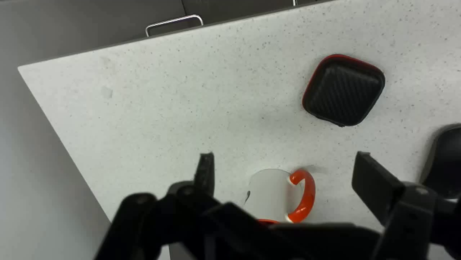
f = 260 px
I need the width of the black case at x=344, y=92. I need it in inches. Best guess: 2.8 inches.
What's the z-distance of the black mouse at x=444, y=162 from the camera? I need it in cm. Around 31.5 centimeters.
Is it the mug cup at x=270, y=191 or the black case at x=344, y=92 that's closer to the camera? Going with the black case.
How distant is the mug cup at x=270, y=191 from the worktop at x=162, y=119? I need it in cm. They're about 19.0 centimeters apart.
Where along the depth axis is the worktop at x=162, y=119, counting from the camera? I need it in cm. 39.8 centimeters, roughly.
